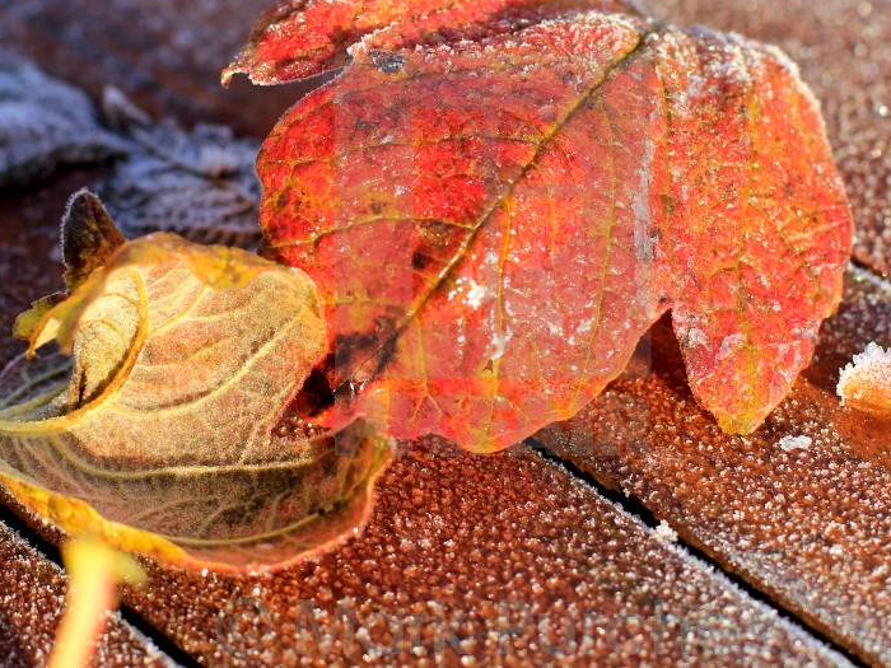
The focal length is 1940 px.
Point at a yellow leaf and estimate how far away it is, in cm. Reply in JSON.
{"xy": [169, 414], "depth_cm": 21.4}
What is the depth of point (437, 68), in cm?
22.0
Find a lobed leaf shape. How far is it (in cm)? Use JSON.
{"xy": [540, 192], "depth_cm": 21.2}
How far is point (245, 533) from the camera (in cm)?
20.7
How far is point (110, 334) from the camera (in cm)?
21.3
